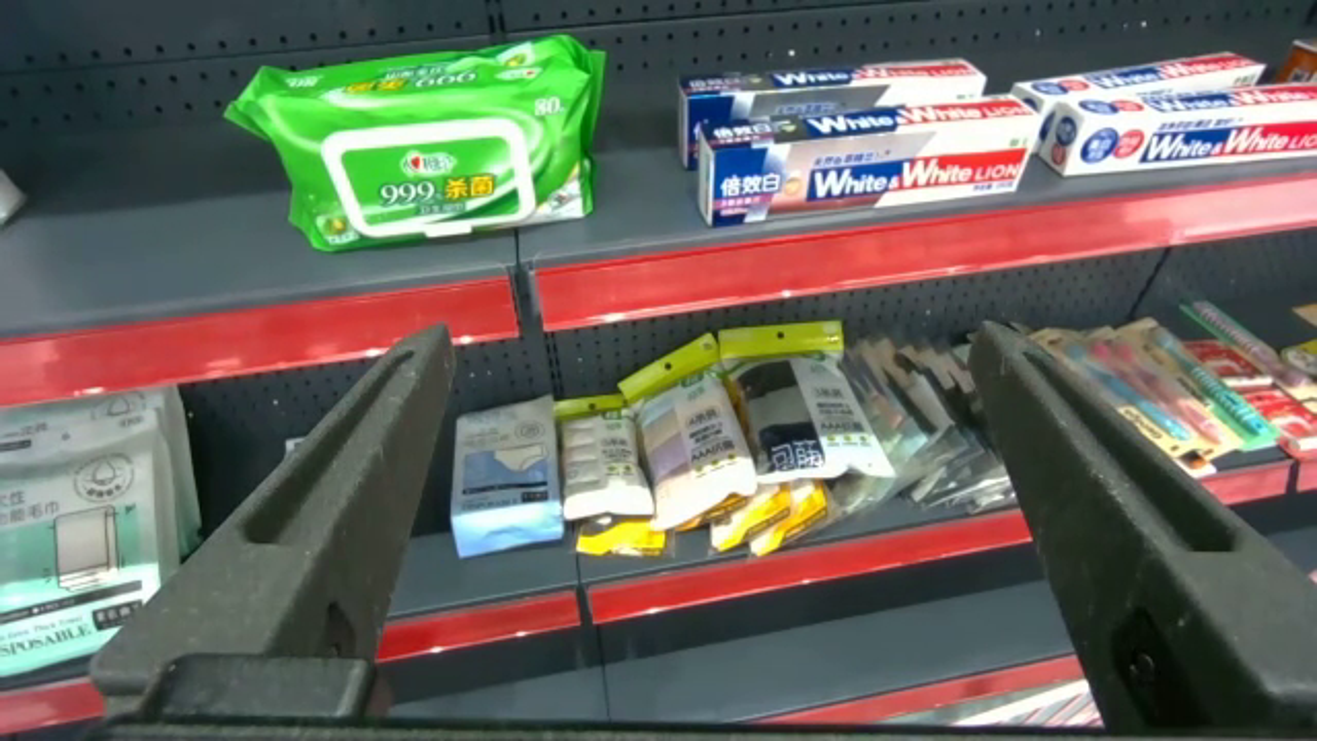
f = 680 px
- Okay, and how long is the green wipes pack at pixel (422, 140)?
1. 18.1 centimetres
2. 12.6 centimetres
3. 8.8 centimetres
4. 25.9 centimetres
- 1. 18.1 centimetres
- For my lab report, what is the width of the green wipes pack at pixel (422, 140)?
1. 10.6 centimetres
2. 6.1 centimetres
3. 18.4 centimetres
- 1. 10.6 centimetres
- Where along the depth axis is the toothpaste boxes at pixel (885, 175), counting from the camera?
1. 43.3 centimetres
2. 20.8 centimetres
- 1. 43.3 centimetres
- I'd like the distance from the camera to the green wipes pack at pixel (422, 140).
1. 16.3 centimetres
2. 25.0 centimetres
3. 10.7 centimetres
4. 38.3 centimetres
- 4. 38.3 centimetres
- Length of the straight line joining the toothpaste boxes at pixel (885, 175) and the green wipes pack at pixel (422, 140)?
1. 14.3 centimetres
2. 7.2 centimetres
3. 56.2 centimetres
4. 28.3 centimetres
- 4. 28.3 centimetres
